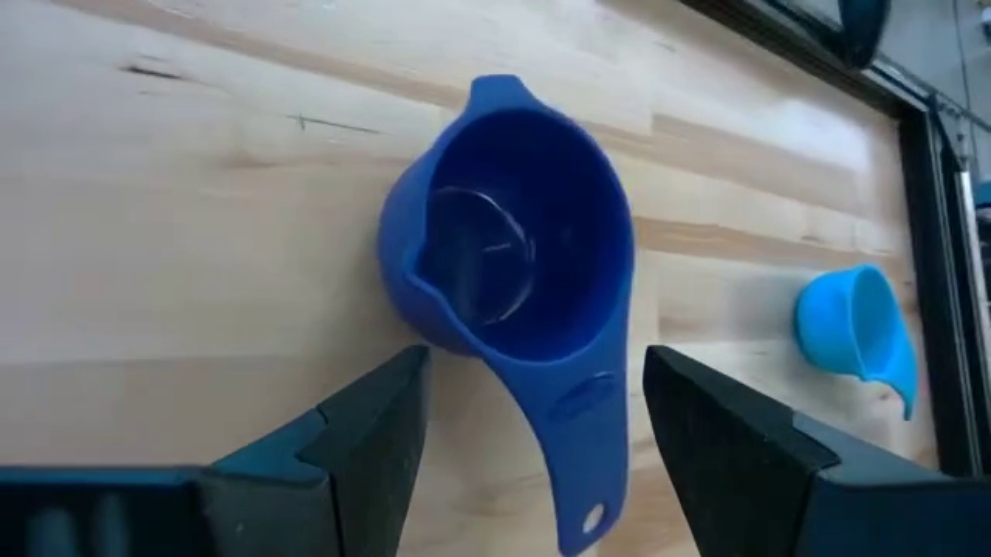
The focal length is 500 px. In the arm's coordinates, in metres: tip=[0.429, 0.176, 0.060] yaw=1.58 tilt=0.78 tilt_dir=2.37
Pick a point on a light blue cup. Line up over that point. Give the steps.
Light blue cup: pixel (855, 342)
Spot straight below the gripper: (493, 369)
Offset right in the image ≈ 0.244 m
Offset up in the image ≈ 0.015 m
Image right, in the arm's axes = (cos(yaw), sin(yaw)) = (cos(1.58), sin(1.58)) = (-0.009, 1.000)
Image up, in the arm's axes = (-sin(yaw), cos(yaw)) = (-1.000, -0.009)
Move = offset right · image right + offset up · image up = 0.244 · (-0.009, 1.000) + 0.015 · (-1.000, -0.009) = (-0.017, 0.244) m
Goal = tip + move = (0.429, 0.176) + (-0.017, 0.244) = (0.412, 0.420) m
Distance to move = √((-0.017)² + 0.244²) = 0.245 m
Lined up already (within 0.02 m)? 0.245 ≥ 0.02, so no
